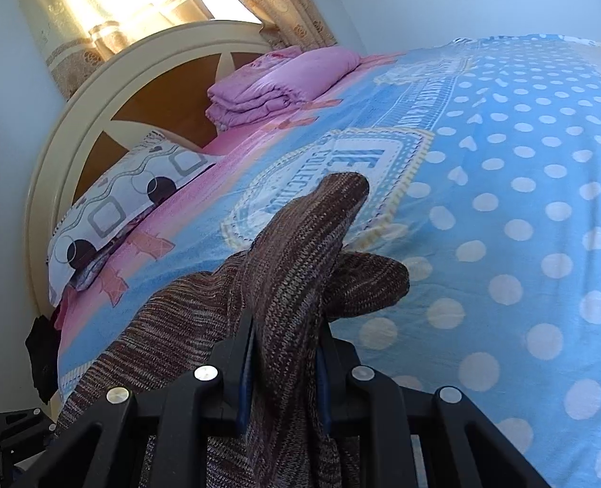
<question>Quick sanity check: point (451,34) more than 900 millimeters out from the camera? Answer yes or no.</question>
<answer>yes</answer>
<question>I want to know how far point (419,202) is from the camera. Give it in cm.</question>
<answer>about 31.2 centimeters</answer>
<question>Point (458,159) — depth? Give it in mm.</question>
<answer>about 333 millimeters</answer>
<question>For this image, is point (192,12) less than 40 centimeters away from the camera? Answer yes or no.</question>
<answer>no</answer>
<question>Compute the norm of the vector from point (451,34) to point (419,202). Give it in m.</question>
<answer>about 1.992 meters</answer>
